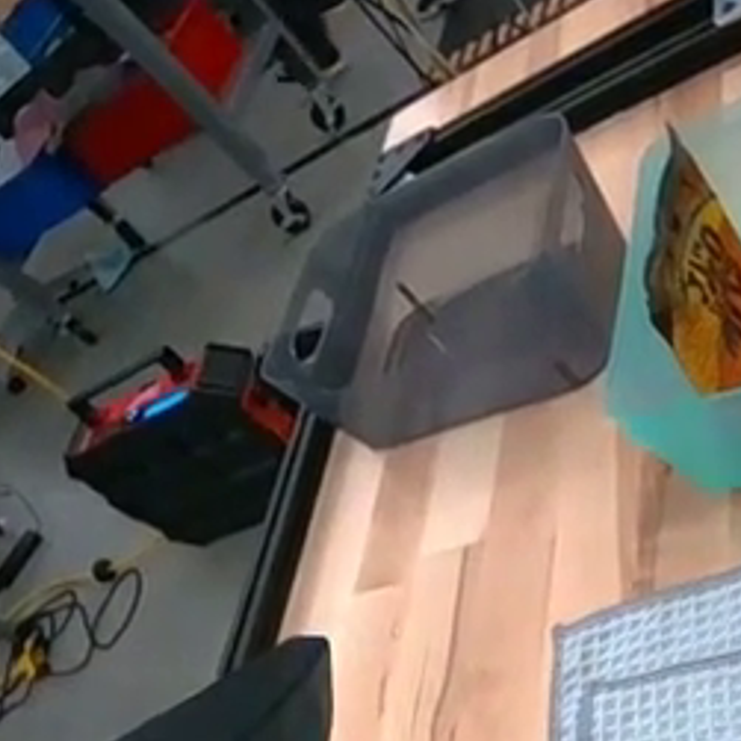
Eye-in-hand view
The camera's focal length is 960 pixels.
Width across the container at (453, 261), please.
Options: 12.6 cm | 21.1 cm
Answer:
21.1 cm
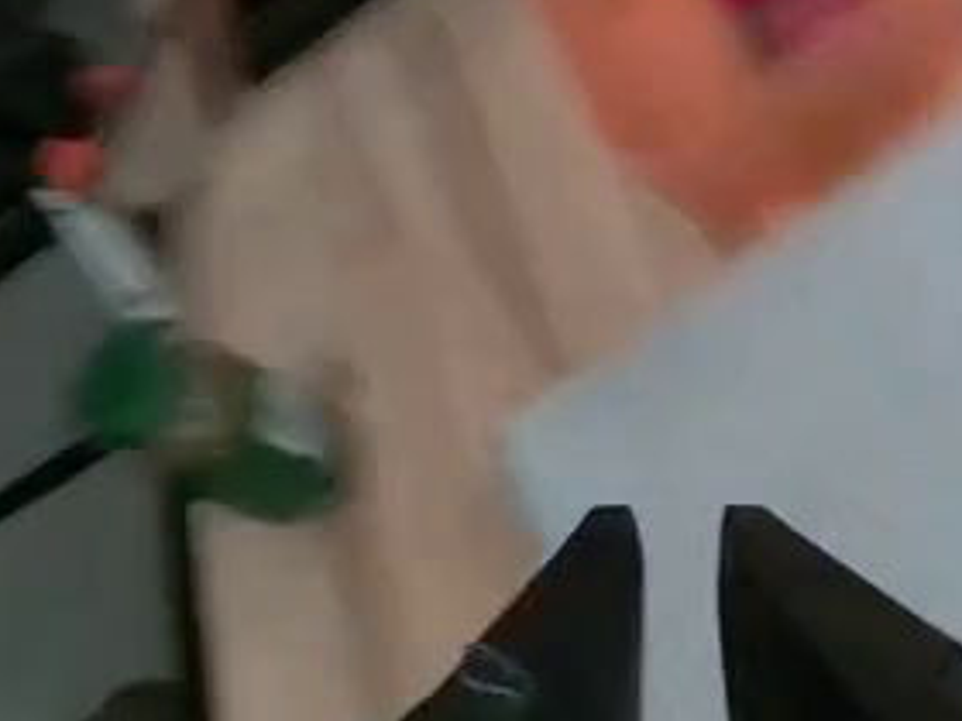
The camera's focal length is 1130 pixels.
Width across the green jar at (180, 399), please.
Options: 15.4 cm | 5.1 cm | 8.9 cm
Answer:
5.1 cm
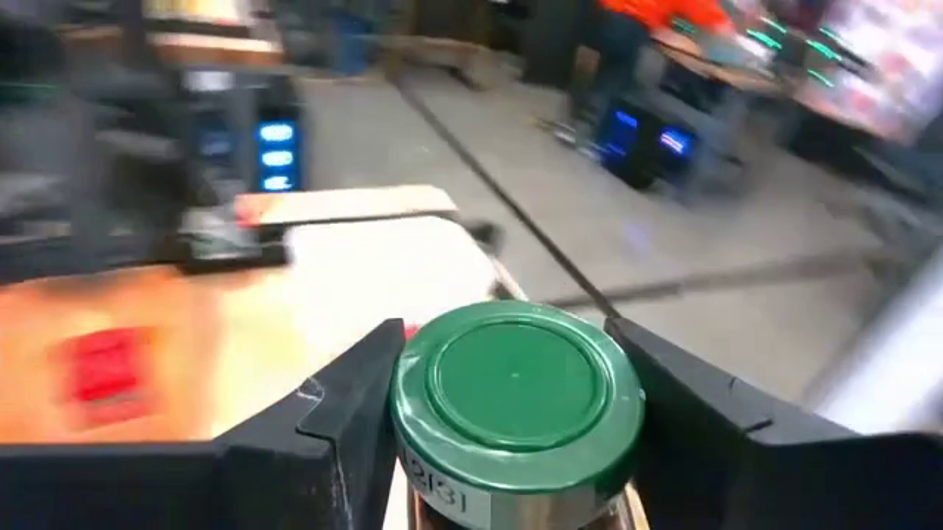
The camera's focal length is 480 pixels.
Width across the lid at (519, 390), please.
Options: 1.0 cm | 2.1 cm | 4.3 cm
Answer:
4.3 cm
